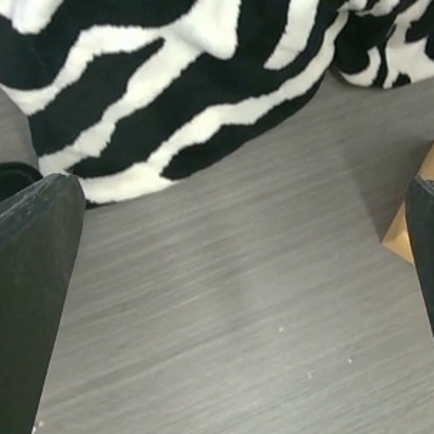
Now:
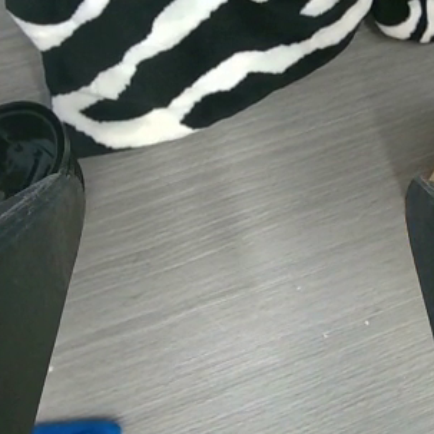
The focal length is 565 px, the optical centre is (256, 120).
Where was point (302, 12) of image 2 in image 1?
[266, 66]
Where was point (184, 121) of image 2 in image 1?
[163, 173]
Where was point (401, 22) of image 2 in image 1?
[362, 70]
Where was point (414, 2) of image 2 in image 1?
[373, 51]
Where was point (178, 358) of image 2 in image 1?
[166, 406]
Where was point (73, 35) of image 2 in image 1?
[56, 98]
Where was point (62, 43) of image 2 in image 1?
[46, 107]
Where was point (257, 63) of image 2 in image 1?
[228, 116]
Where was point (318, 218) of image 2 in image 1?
[296, 260]
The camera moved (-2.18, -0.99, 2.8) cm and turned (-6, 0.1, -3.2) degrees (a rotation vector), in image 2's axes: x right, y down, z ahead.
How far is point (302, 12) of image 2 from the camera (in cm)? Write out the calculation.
Match in image 1: (266, 66)
Lens distortion: small
Without the rotation = (266, 66) rotated by (6, -0.1, 3.2) degrees = (270, 6)
Shift in x = 270 − 302 = -32 px
Pixels from centre = 270 − 256 = 14 px
Depth = (focal length × move right − pixels from centre × move ahead) ÷ shift = (565 × (-2.18) − 14 × 2.8) ÷ (-32) = (-1231.7 − 39.2) ÷ (-32) = -1270.9 ÷ (-32) = 39.7 cm
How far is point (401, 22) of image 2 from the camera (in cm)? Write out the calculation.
Match in image 1: (362, 70)
Lens distortion: small
Without the rotation = (362, 70) rotated by (6, -0.1, 3.2) degrees = (367, 16)
Shift in x = 367 − 401 = -34 px
Pixels from centre = 367 − 256 = 111 px
Depth = (focal length × move right − pixels from centre × move ahead) ÷ shift = (565 × (-2.18) − 111 × 2.8) ÷ (-34) = (-1231.7 − 310.8) ÷ (-34) = -1542.5 ÷ (-34) = 45.4 cm
